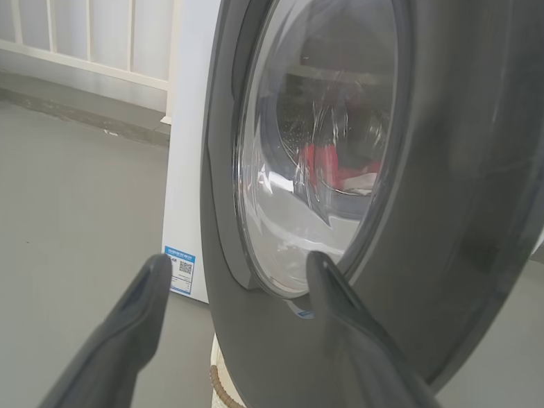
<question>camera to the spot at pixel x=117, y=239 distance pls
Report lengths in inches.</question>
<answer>32.8 in.</answer>
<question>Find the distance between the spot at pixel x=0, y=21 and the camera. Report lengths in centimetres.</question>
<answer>127.2 cm.</answer>
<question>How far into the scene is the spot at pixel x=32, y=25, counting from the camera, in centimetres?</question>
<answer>125.5 cm.</answer>
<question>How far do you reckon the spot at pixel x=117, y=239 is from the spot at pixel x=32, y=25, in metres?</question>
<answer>1.070 m.</answer>
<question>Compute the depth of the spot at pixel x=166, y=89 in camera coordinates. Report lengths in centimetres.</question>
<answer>131.5 cm.</answer>
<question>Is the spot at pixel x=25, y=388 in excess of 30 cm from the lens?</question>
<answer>Yep.</answer>
